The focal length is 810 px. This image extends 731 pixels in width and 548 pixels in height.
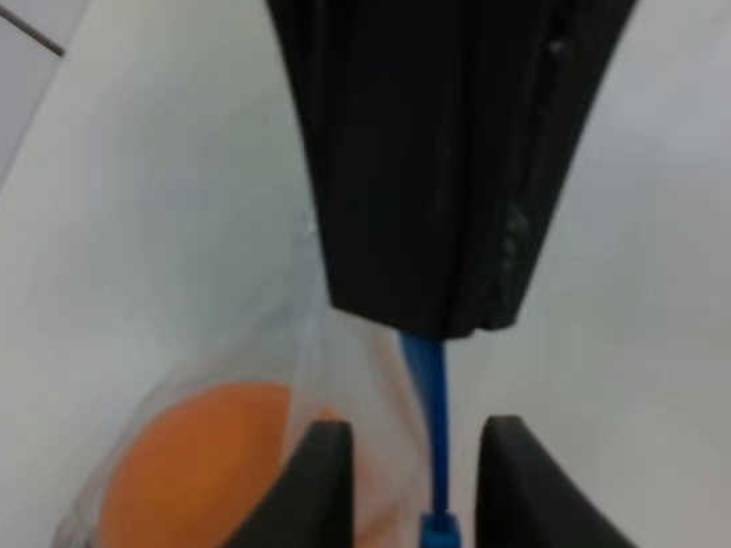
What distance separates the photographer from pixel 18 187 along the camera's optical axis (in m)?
0.476

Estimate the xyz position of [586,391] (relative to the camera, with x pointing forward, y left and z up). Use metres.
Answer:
(0.258, -0.070, -0.037)

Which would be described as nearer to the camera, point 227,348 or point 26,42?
point 227,348

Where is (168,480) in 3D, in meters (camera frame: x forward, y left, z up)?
(0.240, 0.057, -0.060)

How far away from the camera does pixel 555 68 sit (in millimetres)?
90

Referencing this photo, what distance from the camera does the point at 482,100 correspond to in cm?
8.9

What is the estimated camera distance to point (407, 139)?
0.095 metres

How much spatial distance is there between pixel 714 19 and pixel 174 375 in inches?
9.89

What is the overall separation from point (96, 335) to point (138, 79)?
14.9 cm

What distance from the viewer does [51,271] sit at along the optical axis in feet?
1.400

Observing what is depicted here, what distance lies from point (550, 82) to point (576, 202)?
0.202 m

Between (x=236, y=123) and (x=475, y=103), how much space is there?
0.312 m

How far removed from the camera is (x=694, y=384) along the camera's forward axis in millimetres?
242

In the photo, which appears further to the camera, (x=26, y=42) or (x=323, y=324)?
(x=26, y=42)

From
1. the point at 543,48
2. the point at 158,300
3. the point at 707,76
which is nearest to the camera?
the point at 543,48

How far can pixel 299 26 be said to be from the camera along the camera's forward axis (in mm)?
100

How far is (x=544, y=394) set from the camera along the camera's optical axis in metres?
0.264
